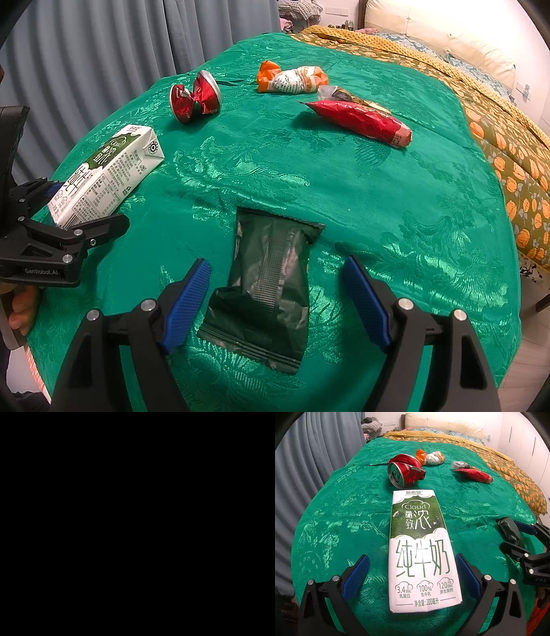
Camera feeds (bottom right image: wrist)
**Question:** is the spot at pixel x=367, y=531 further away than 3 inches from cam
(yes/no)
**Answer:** Yes

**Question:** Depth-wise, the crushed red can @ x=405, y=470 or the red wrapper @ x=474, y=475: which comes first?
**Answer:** The crushed red can

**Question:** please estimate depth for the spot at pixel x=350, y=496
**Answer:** 0.183 metres

